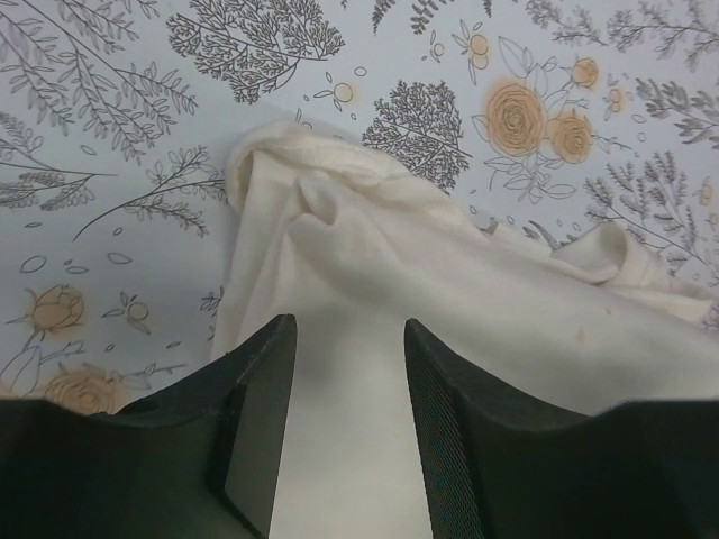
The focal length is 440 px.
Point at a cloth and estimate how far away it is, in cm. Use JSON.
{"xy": [353, 246], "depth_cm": 16.7}
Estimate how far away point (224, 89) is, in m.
0.190
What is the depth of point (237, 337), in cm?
18.9
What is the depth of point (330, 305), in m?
0.177
